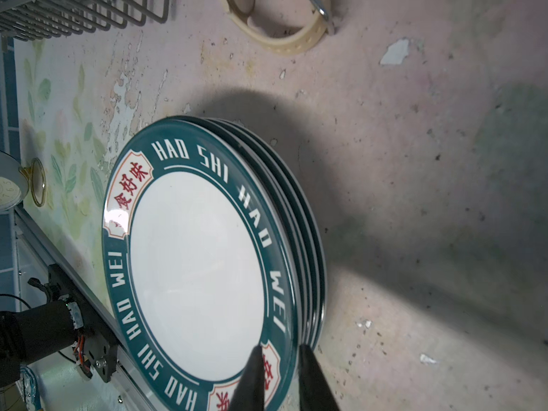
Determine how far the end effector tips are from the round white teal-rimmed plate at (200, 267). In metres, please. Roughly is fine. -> 0.09 metres.
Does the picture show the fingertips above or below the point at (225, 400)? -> In the picture, the fingertips are above the point at (225, 400).
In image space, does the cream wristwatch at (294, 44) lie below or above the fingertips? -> In the image, the cream wristwatch at (294, 44) is above the fingertips.
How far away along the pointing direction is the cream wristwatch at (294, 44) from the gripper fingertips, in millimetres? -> Roughly 85 millimetres ahead of the tips.
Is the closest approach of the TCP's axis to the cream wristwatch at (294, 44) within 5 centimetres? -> nope
